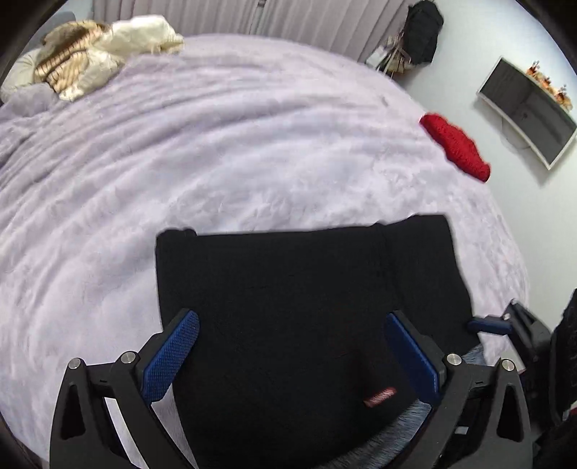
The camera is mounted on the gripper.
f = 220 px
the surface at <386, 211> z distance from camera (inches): 11.5
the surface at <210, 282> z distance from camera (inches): 5.4
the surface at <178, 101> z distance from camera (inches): 12.0
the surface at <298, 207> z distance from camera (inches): 10.0
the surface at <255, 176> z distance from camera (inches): 10.4
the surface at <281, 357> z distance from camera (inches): 4.8
